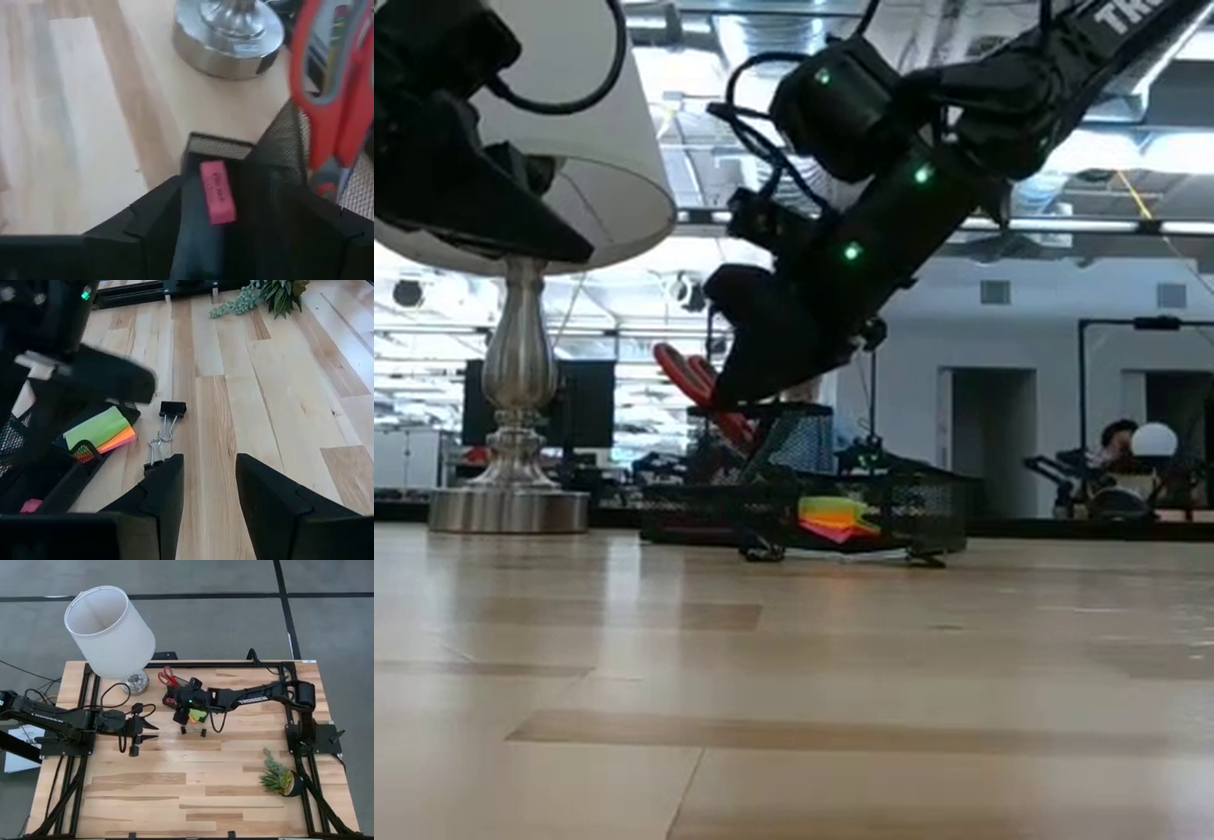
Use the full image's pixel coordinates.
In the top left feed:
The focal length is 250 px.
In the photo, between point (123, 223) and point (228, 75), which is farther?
point (228, 75)

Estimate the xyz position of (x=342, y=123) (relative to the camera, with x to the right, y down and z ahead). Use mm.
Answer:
(85, -9, 132)

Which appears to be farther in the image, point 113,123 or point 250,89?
point 250,89

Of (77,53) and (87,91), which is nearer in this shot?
(87,91)

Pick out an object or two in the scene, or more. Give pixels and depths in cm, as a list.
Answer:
- red-handled scissors (346, 86): 12.9 cm
- pink eraser (217, 193): 19.4 cm

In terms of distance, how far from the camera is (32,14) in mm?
286

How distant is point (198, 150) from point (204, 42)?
12.2 cm

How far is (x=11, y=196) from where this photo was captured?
188mm

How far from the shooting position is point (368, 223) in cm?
6.3

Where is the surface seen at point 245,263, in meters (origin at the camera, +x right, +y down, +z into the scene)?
(0.041, 0.085, 0.171)

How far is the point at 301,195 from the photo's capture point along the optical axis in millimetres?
82

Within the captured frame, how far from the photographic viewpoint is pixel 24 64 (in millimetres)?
250

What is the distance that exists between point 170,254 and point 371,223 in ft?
0.202

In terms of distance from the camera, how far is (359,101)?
126 millimetres

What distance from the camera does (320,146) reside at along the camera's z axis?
0.431 feet

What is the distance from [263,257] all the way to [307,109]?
0.096 meters

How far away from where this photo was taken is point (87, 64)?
0.859 ft

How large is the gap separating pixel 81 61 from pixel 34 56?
4.3 centimetres
